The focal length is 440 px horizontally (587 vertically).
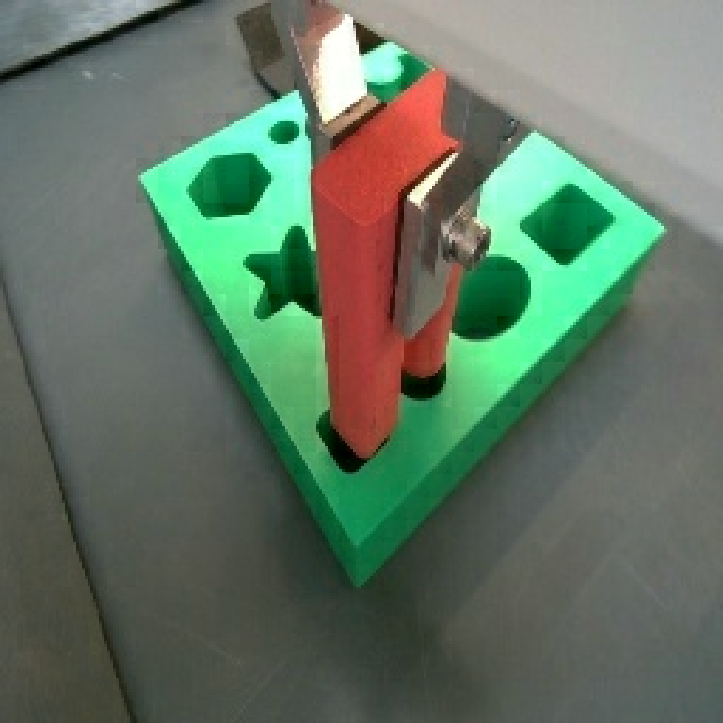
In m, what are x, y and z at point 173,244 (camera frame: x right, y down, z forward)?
(-0.110, -0.055, 0.270)

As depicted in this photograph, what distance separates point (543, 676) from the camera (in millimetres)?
199

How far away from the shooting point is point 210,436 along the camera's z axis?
0.255 meters

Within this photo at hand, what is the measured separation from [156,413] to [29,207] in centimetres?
20.2

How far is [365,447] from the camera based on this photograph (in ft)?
0.612

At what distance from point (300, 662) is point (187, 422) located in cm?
12.1

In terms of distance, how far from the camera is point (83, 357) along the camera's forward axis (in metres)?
0.282

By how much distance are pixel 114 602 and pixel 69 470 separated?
68mm

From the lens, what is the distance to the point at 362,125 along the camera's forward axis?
0.427ft

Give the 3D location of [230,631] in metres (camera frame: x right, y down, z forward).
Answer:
(-0.058, 0.095, 0.208)

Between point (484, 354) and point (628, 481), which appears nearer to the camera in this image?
point (484, 354)

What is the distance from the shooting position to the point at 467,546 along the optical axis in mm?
225

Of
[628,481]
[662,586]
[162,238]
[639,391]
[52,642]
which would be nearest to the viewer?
[52,642]

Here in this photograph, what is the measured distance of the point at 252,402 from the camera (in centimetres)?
25.2

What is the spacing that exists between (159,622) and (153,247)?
8.02 inches

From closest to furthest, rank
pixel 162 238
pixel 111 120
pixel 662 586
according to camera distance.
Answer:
pixel 662 586 → pixel 162 238 → pixel 111 120

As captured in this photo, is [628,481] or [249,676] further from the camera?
[628,481]

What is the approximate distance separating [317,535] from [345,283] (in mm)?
130

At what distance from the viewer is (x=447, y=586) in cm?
21.7

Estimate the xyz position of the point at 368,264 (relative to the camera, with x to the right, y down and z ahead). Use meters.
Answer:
(0.004, -0.021, 0.121)

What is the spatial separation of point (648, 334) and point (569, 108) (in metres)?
0.272

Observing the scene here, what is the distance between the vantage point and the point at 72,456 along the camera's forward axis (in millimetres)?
250
